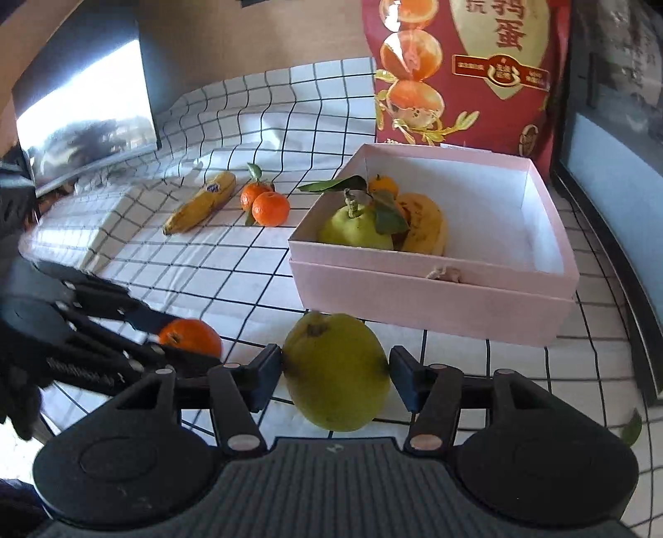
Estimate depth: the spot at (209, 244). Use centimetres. It's roughly 34.5 centimetres from the lens.
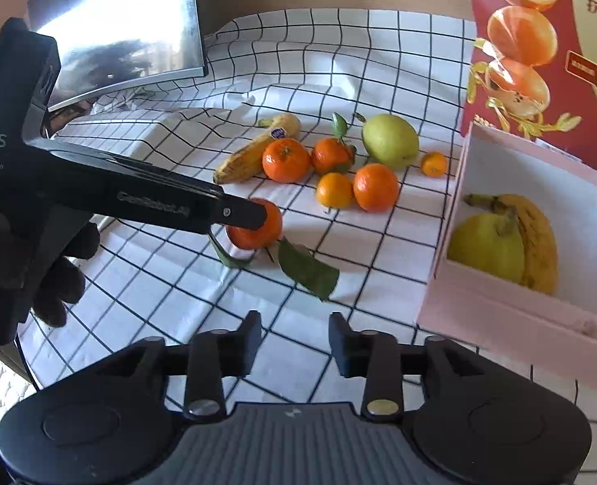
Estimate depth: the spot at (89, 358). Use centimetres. It's roughly 19.6 centimetres from the lens.
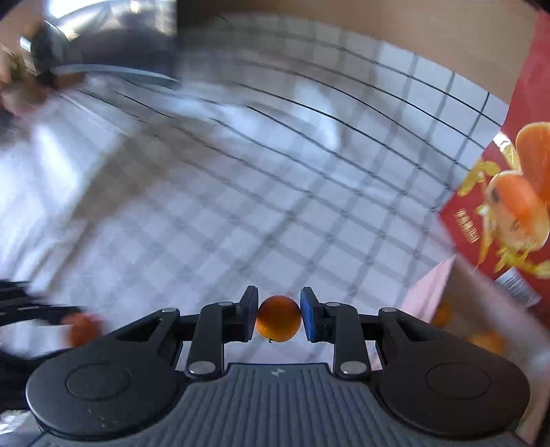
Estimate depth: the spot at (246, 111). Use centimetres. It's roughly 29.9 centimetres from the lens.
